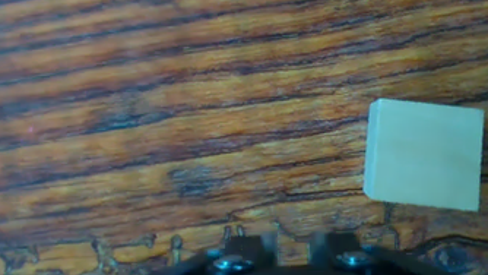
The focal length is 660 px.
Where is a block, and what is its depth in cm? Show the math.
Location: (422, 135)
Endpoints: (366, 148), (480, 160)
Apparent size = sqrt((480 - 366)^2 + (160 - 148)^2) = 115 px
True size ≈ 6.4 cm
Distance from the camera = focal length * true size / apparent size = 660 * 6.4 / 115 = 36.7 cm
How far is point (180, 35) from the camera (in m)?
0.441
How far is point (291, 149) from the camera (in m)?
0.434
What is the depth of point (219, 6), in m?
0.443
